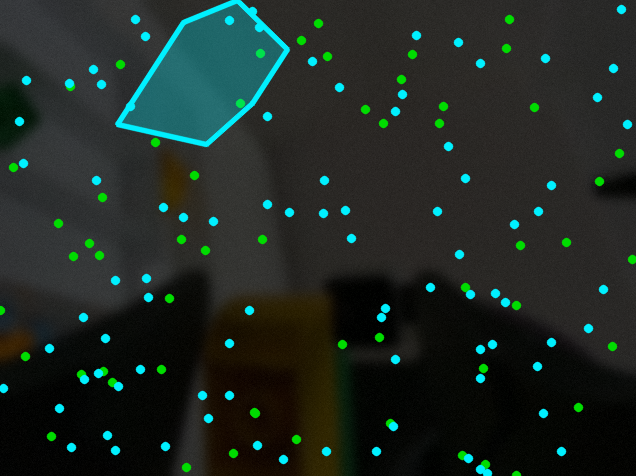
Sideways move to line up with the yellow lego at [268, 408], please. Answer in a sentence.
In the left-right direction, the yellow lego at [268, 408] is displaced from the claw by 0.011 m to the left.

